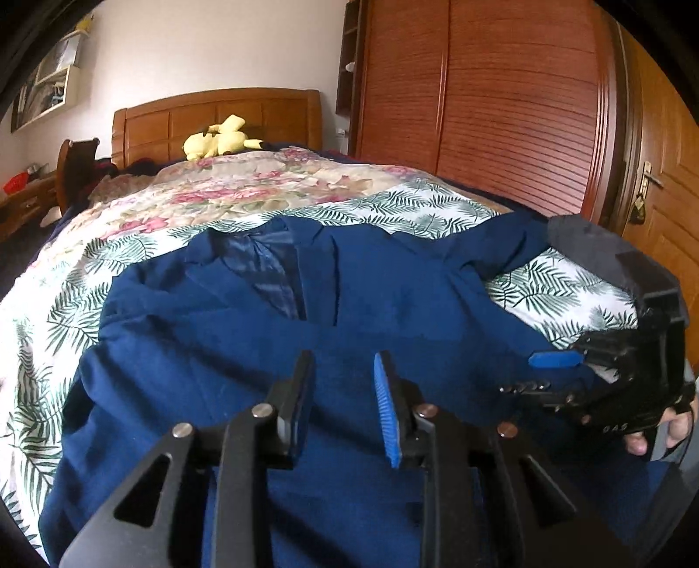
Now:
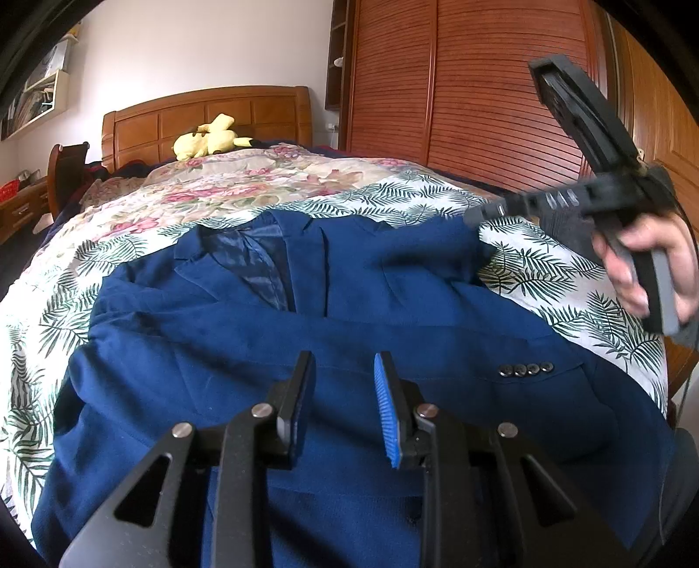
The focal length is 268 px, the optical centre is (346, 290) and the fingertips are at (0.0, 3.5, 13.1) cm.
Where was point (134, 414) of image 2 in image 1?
[148, 418]
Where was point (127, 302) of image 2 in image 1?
[139, 304]
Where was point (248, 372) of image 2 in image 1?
[260, 379]
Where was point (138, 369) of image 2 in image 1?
[152, 373]
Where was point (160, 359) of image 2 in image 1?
[174, 364]
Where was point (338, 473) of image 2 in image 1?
[343, 478]
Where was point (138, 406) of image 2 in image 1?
[152, 410]
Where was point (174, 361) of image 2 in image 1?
[189, 367]
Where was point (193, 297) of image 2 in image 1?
[204, 302]
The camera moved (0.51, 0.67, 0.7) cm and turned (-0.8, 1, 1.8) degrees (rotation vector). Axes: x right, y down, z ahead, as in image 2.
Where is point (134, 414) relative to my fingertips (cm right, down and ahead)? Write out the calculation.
Same point in image 1: (148, 418)
Lens distortion: too large to triangulate
Depth ≈ 11.4 cm
Right of the camera ≈ -13.2 cm
Down from the camera ≈ 7.7 cm
From the fingertips = (right, down, depth) − fingertips = (-13.2, 7.7, 11.4) − (0.0, 3.5, 13.1) = (-13.2, 4.2, -1.7) cm
Between the fingers? no
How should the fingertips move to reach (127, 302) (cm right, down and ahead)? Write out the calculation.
Same point in image 1: (139, 304)
Lens distortion: too large to triangulate
Depth ≈ 21.8 cm
Right of the camera ≈ -23.7 cm
Down from the camera ≈ 1.2 cm
From the fingertips = (right, down, depth) − fingertips = (-23.7, 1.2, 21.8) − (0.0, 3.5, 13.1) = (-23.7, -2.3, 8.7) cm
Between the fingers? no
